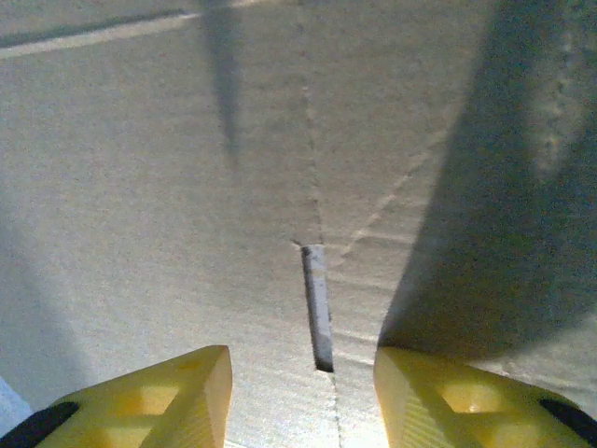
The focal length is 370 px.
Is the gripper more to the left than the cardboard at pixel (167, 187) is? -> no
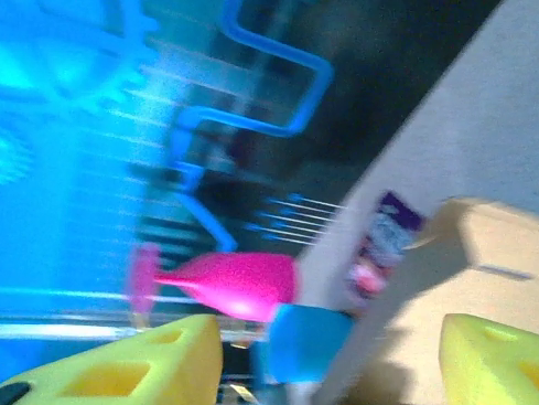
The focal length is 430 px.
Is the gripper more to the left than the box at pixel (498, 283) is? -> yes
